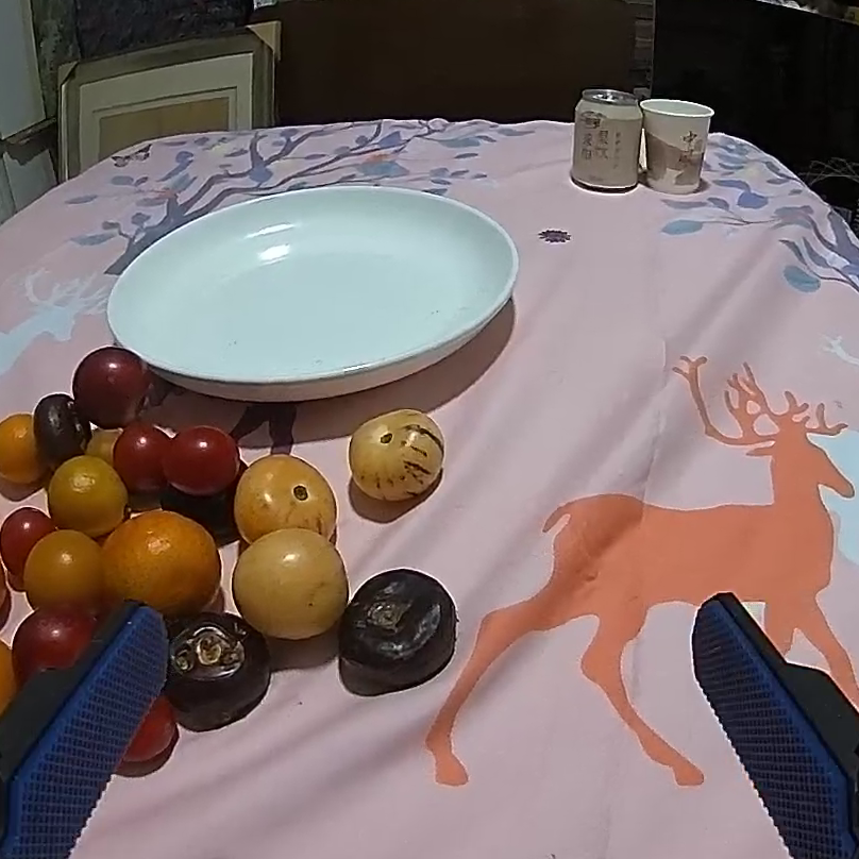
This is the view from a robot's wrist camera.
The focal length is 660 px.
Determine the vector, in millimeters, from the camera's origin to the mangosteen, with components along x right, y forward, z up.
-12, 212, -71
